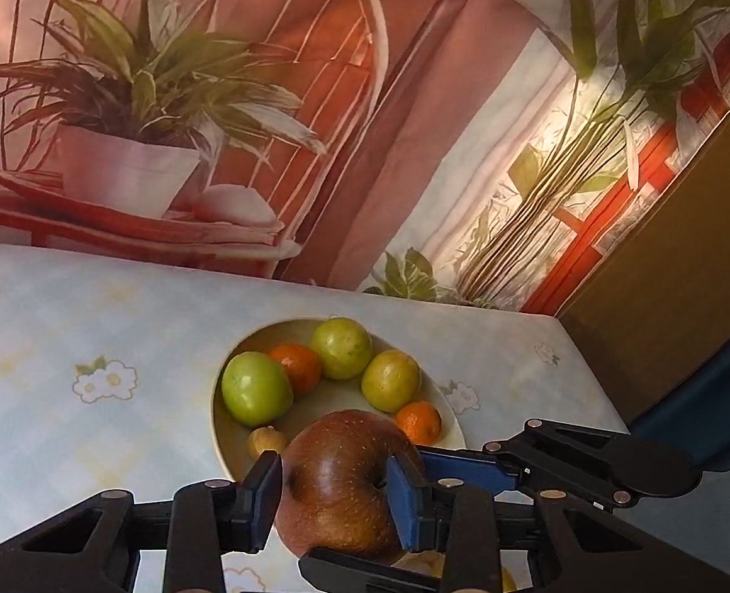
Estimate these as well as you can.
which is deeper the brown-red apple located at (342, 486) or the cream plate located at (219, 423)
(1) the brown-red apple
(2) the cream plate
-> 2
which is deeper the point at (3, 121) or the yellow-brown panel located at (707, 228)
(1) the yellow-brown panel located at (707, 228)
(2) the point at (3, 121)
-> 1
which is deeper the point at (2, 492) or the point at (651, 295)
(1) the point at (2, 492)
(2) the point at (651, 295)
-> 2
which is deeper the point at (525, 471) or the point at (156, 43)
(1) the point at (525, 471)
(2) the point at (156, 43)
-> 2
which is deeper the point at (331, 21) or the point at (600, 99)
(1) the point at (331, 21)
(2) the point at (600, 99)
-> 2
